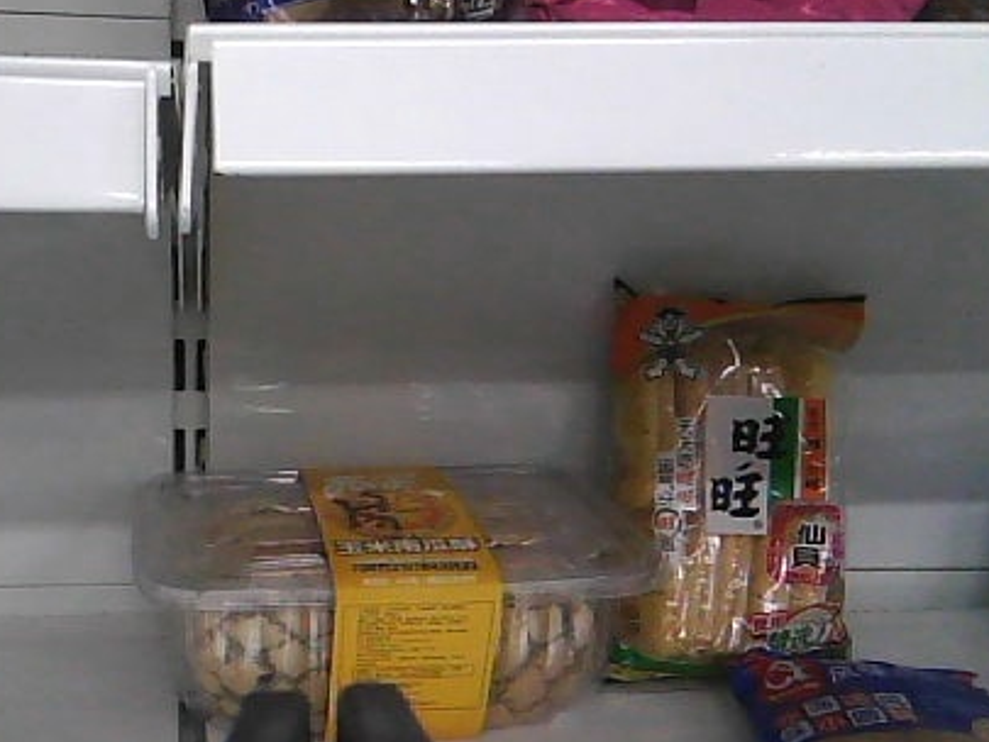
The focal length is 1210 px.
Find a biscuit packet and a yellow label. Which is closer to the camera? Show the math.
Biscuit packet: pixel (721, 379), depth: about 61.1 cm
Yellow label: pixel (418, 577), depth: about 51.6 cm
Comparison: 51.6 < 61.1
Closer to the camera: yellow label
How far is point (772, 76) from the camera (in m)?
0.262
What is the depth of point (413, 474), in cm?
63.5
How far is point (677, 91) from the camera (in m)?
0.260
